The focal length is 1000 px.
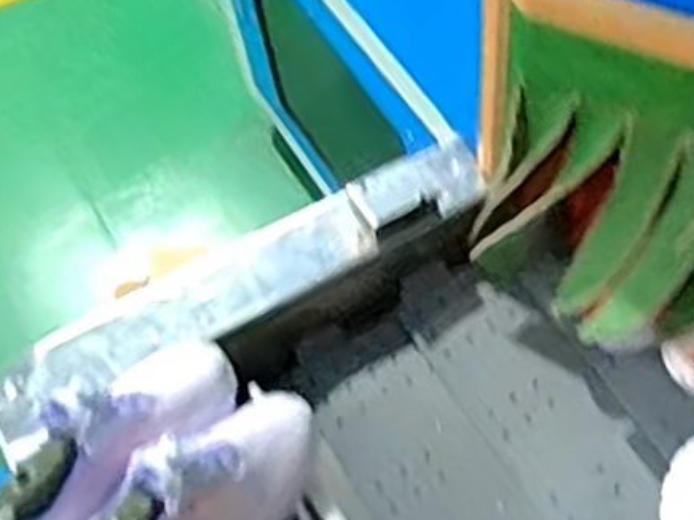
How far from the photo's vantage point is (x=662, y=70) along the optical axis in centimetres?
77.2

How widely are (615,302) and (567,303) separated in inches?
2.01

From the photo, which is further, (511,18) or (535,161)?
(535,161)

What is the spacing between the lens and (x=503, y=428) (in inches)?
36.28

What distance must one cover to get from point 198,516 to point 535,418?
0.328 m

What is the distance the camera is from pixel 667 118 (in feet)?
2.587

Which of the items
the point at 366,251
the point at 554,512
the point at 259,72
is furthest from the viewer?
the point at 259,72

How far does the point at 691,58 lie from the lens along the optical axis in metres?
0.757

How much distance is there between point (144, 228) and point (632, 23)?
4.624 feet

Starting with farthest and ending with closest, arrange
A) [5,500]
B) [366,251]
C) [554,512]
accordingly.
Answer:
[366,251] → [554,512] → [5,500]

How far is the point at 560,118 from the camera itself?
2.770ft

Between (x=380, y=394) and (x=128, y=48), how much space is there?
134.1 centimetres

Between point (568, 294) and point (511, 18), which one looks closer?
point (511, 18)

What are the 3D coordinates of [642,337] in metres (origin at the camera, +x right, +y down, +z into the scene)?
(0.270, 0.071, 0.887)

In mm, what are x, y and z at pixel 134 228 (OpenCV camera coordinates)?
(-399, -59, 2014)

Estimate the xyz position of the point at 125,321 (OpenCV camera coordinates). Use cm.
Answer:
(-19.4, 5.5, 93.6)

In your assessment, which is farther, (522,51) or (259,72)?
(259,72)

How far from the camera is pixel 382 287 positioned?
98.9 cm

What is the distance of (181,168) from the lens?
198.6cm

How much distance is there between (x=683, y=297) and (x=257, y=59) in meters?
1.063

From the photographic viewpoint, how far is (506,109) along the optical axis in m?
0.878

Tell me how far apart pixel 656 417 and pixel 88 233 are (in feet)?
4.442

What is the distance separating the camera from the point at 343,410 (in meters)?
0.950
